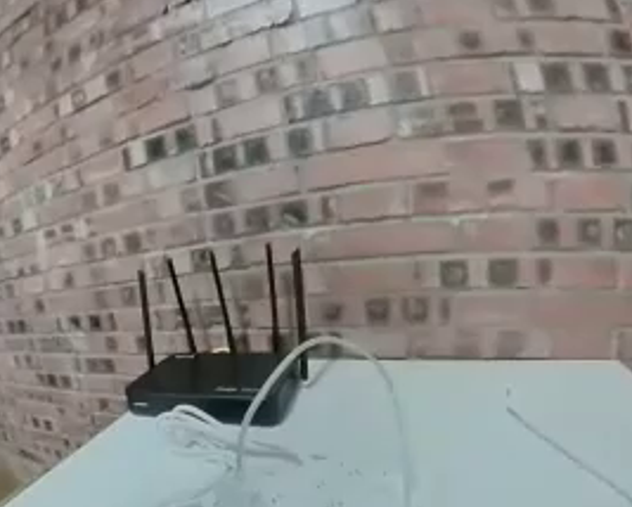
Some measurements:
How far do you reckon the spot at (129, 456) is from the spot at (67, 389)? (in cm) Around 67.2 cm
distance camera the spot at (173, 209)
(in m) Around 0.681 m
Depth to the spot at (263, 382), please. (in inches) Around 18.0 in
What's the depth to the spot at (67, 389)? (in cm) Around 79.9 cm
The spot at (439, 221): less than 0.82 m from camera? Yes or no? Yes
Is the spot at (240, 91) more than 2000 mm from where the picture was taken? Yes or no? No
